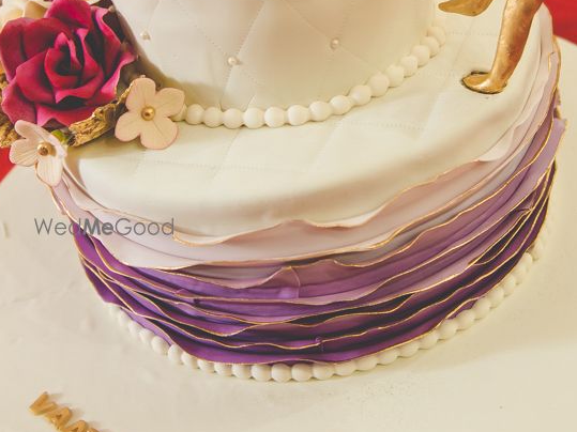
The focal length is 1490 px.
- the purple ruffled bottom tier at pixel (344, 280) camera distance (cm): 89
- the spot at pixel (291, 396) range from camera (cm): 93
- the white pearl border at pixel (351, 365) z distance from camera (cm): 94
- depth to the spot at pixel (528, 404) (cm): 90
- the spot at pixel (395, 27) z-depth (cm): 92
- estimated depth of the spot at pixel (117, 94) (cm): 92
